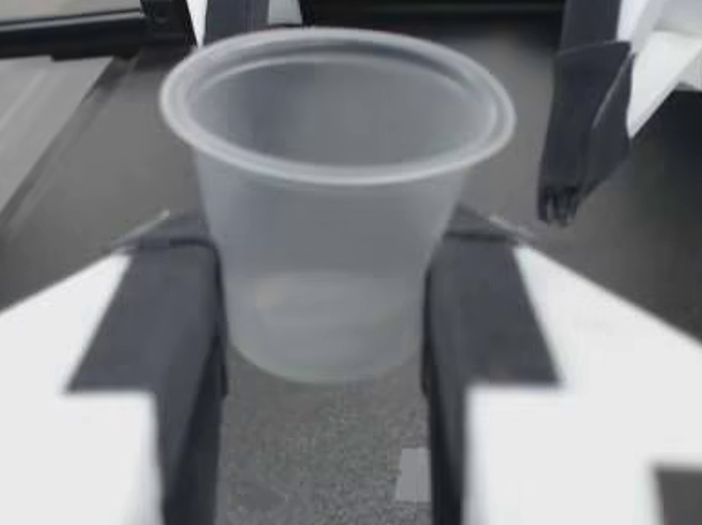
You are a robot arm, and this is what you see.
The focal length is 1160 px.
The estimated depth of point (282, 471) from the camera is 35.8 cm.
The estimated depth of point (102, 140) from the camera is 56.0 cm.
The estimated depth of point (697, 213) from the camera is 42.6 cm.
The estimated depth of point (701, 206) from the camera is 43.0 cm.
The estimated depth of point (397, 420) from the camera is 36.4 cm.
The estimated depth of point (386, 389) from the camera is 37.7 cm.
